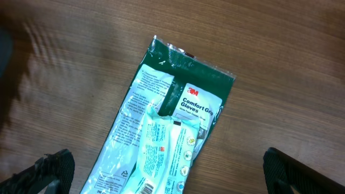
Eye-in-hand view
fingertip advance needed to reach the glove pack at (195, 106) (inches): 6.0
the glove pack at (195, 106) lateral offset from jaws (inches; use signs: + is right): 1.3
